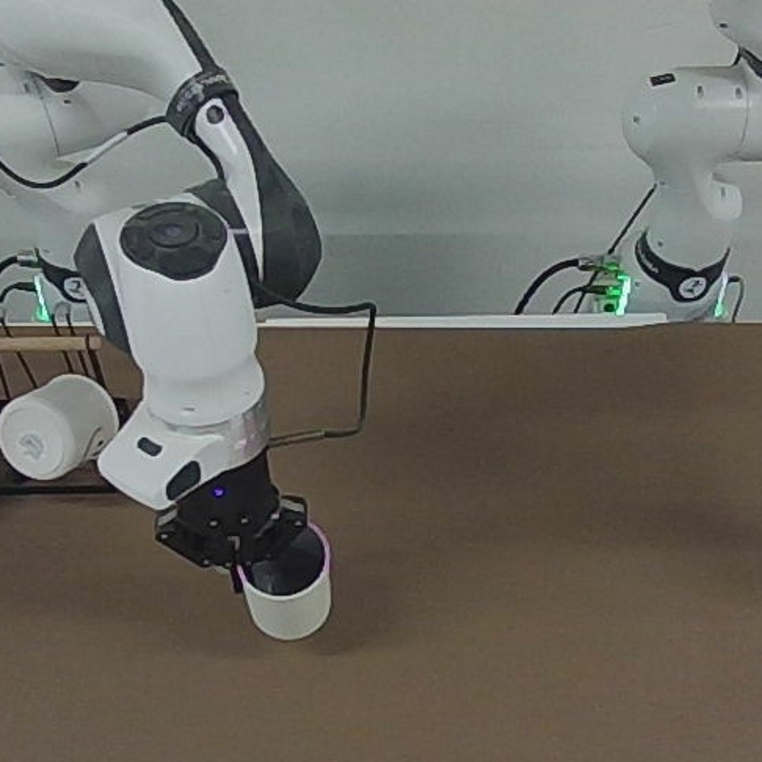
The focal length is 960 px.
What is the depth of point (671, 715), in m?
0.941
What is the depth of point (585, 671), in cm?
96.5
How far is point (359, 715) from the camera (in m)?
0.933
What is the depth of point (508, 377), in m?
1.204
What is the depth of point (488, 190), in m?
1.829
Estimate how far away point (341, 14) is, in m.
1.539
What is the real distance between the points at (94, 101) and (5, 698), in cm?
66.8
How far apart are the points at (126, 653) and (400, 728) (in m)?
0.287
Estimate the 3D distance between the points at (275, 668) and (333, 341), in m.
0.468
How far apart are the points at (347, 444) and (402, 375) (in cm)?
13.1
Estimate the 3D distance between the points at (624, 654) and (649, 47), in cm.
113.1
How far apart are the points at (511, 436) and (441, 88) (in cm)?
81.5
